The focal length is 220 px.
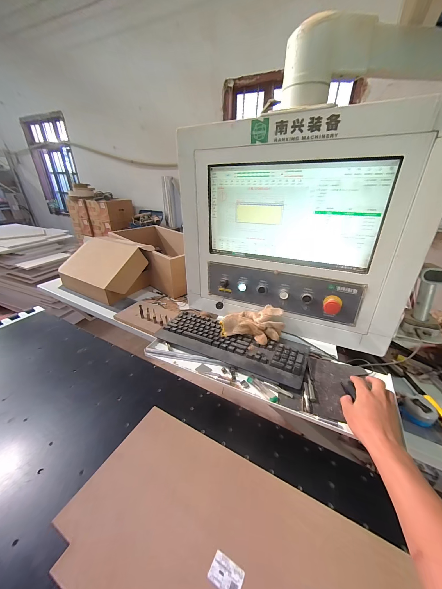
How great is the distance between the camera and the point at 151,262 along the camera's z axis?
3.515ft

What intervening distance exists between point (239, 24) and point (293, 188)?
88.70 inches

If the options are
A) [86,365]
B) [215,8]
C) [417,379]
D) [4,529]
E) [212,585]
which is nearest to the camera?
[212,585]

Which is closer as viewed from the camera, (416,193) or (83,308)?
(416,193)

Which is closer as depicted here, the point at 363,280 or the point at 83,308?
the point at 363,280

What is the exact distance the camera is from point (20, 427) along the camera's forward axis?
0.703m

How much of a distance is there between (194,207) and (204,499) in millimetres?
756

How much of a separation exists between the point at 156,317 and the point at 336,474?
727 millimetres

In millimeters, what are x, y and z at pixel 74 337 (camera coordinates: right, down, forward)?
(-696, 203, 1052)

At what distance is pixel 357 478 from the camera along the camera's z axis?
1.869 feet

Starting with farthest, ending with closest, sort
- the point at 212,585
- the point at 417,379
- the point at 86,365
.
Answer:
the point at 86,365, the point at 417,379, the point at 212,585

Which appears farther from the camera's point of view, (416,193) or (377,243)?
(377,243)

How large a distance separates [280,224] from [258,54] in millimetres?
2186

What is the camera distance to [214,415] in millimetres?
718

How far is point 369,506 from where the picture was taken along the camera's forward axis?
51.5cm

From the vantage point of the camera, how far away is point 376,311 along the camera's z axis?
562 mm

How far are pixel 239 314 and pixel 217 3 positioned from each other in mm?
2501

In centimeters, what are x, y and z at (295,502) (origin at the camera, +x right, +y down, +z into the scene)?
(17.5, 48.8, 51.9)

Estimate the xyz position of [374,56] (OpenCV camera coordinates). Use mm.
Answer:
(340, -526, 491)

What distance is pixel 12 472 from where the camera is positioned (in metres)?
0.601

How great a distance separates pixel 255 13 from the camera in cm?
170.8

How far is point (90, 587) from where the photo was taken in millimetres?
413

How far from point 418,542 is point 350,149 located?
644 mm
